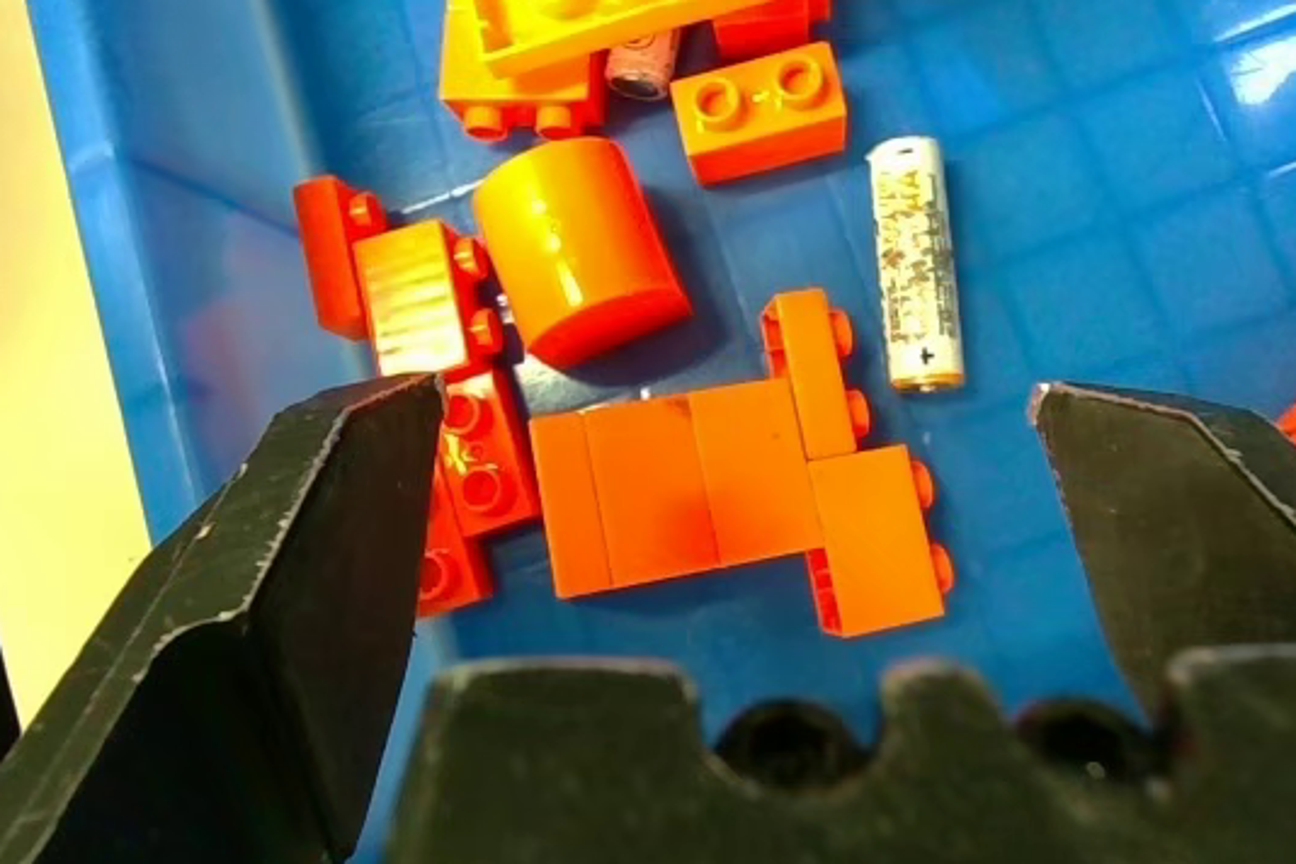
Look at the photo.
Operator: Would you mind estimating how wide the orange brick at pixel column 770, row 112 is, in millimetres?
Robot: About 19 millimetres.
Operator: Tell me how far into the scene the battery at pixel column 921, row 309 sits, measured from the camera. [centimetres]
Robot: About 15.7 centimetres.
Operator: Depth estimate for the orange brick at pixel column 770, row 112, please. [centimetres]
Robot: 16.3 centimetres, roughly.
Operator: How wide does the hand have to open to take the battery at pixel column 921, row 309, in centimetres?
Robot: About 1.2 centimetres across.
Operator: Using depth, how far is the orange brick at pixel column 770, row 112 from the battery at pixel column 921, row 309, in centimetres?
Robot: 4.2 centimetres
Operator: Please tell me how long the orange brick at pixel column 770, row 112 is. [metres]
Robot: Probably 0.028 metres.
